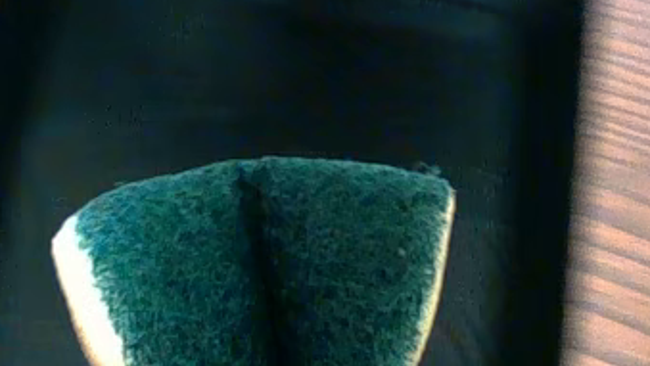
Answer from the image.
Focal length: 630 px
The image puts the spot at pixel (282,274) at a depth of 8.1 centimeters.
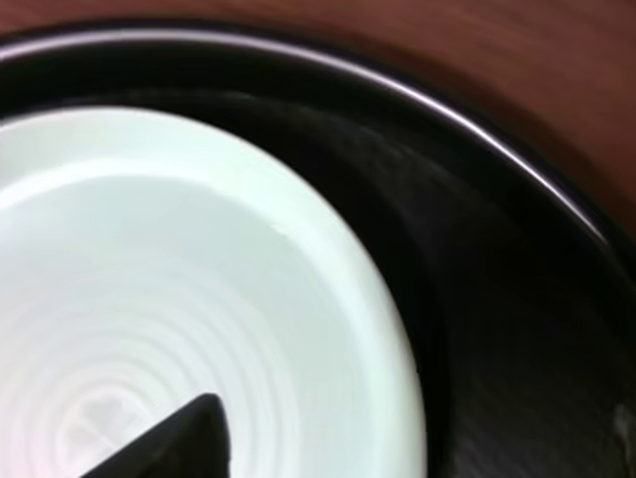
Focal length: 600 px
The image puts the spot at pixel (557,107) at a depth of 17.8 centimeters.
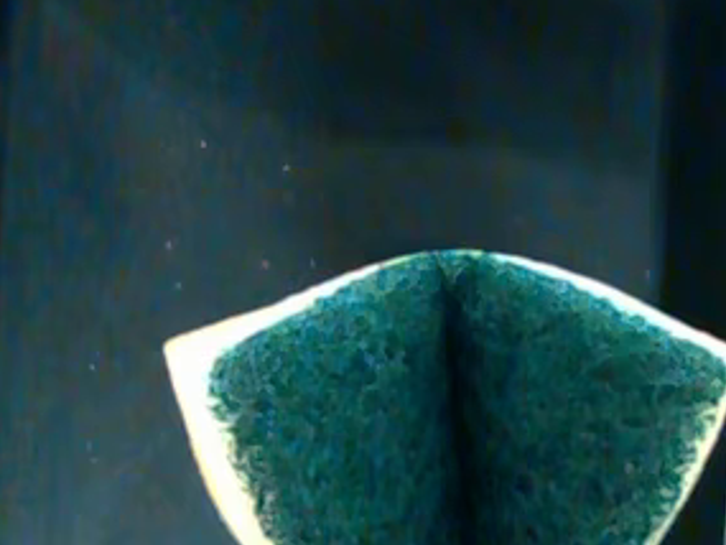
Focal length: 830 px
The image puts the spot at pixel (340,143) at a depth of 22.0 centimeters.
